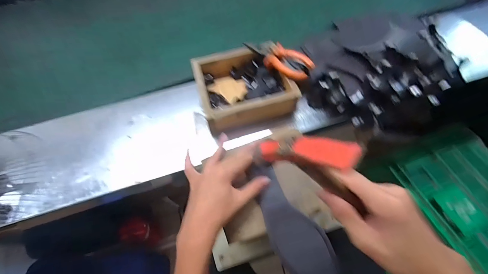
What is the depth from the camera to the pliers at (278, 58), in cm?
47.2
